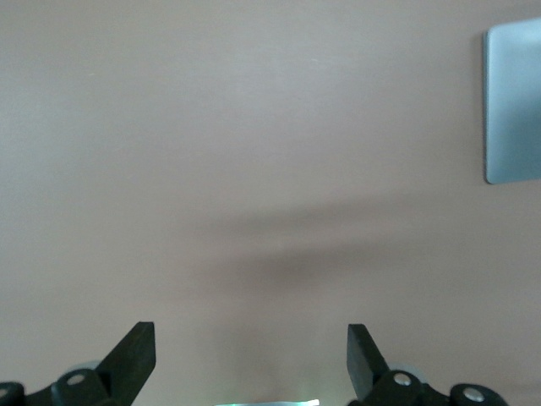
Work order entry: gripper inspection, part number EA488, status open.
Range to the point seen at x=515, y=101? Round it. Say it as you would aloud.
Eighteen inches.
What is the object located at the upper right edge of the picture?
A flat, light blue object with rounded corners
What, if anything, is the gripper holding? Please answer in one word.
Nothing
How far back from the lens is the spot at x=346, y=340? Round it. Say it as you would aloud.
Twenty-two inches.
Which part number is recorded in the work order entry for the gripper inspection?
The part number recorded in the entry is EA488.
Report the depth value at the spot at x=129, y=38. Round it. Say it as you would aloud.
Eighteen inches.
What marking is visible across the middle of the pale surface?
Soft, blurred darker streaks
Looking at this photo, what's the depth of the spot at x=319, y=262? Round it. Say it as you would aloud.
Twenty-one inches.
